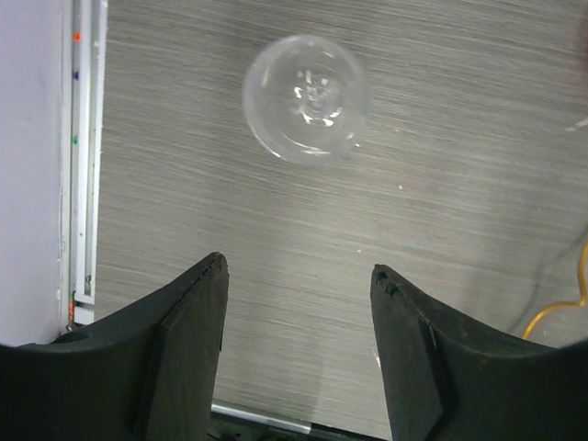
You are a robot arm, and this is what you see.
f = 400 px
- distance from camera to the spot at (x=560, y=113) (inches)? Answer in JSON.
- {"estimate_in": 12.9}
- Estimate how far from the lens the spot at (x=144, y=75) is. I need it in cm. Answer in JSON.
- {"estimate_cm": 36.9}
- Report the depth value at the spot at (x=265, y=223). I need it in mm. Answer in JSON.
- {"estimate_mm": 393}
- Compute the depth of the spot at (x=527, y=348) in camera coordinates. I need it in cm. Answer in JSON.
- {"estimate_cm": 6.7}
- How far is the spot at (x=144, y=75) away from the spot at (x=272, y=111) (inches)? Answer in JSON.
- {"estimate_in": 4.9}
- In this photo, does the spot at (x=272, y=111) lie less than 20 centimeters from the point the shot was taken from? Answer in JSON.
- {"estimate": false}
